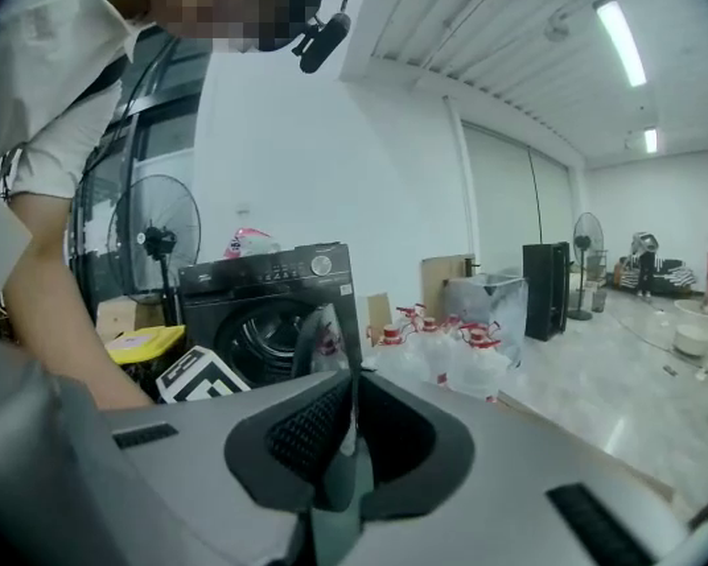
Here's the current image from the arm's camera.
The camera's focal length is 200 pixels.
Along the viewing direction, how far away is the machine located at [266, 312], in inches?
25.0
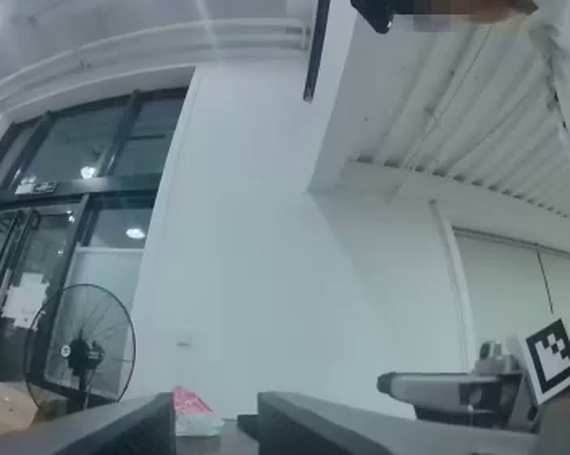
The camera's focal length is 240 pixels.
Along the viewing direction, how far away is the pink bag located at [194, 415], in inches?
23.6
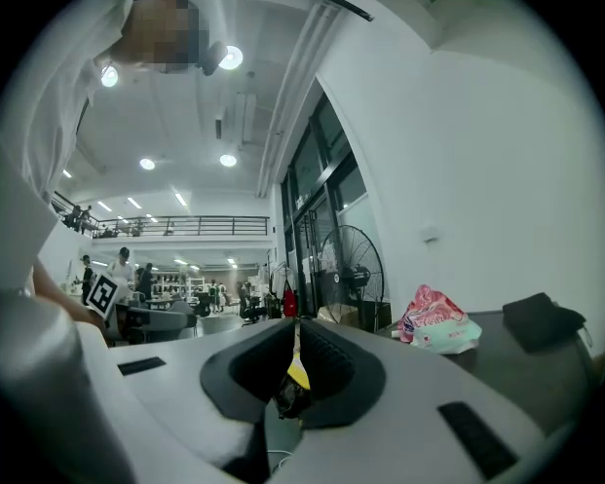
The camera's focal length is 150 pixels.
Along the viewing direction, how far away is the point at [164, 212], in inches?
178.5
